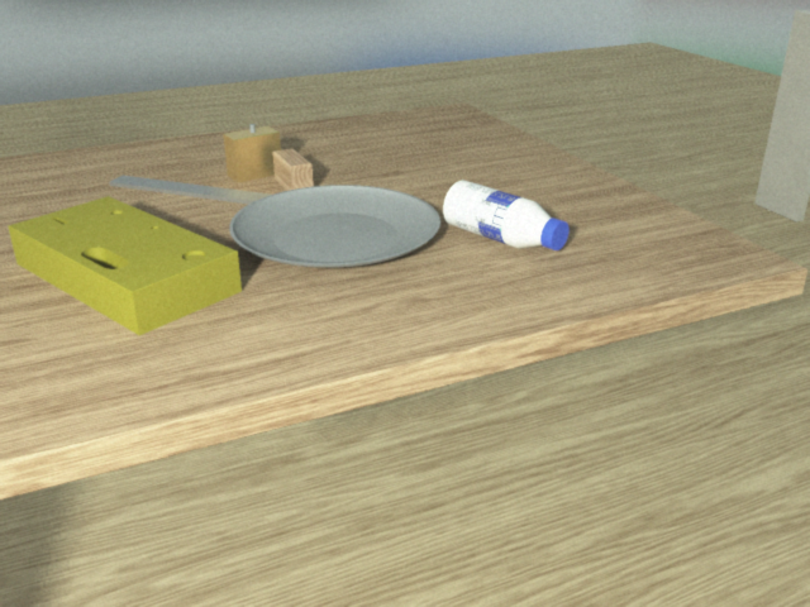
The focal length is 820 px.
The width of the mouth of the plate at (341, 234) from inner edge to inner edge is 8.4 inches.
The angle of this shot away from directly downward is 62°.
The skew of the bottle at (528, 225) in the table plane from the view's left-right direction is 44°.
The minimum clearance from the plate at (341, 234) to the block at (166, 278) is 1.4 inches.
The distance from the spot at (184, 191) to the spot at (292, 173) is 5.3 inches.
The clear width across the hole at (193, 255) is 0.8 inches.
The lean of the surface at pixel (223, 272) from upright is 0°.
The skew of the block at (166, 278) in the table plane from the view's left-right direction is 41°.
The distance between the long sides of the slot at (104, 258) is 0.9 inches.
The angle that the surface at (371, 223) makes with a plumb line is 89°.
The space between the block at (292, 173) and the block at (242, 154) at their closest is 0.7 inches.
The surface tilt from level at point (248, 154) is 90°.
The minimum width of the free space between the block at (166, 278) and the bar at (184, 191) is 4.8 inches.
